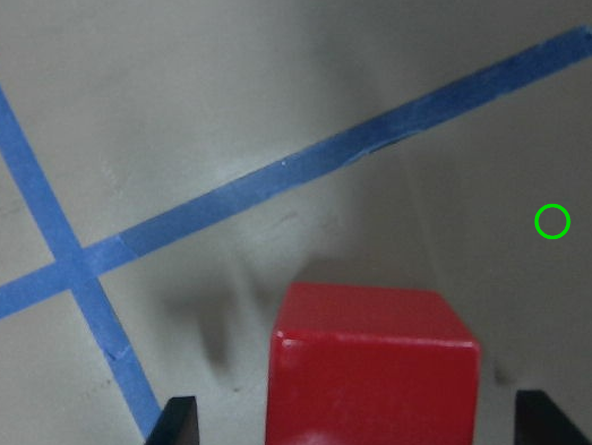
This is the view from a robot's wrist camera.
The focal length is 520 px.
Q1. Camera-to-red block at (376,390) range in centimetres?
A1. ~12.1cm

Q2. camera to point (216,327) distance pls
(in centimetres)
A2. ~17.5cm

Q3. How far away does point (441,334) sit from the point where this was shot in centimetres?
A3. ~12.5cm

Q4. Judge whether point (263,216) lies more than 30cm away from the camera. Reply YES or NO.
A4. NO

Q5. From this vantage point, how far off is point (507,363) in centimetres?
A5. ~17.0cm

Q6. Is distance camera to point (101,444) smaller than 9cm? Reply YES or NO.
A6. NO

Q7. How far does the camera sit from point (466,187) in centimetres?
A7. ~16.3cm

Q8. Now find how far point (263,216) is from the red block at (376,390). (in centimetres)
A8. ~6.9cm

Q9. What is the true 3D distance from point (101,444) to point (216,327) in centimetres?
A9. ~5.9cm

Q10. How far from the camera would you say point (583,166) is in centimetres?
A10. ~16.0cm

